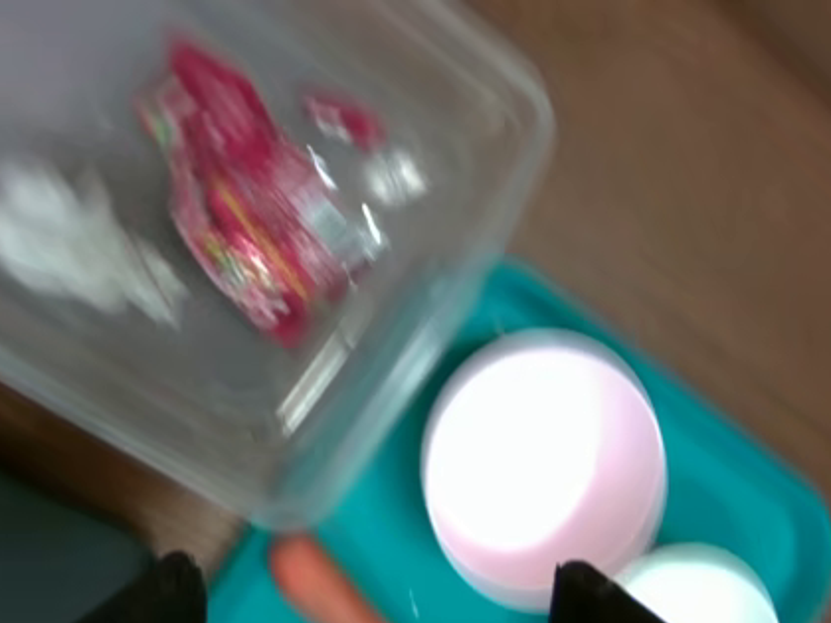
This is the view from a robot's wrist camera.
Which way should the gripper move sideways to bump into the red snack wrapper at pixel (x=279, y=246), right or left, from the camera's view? Left.
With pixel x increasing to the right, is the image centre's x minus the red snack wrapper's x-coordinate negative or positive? Positive.
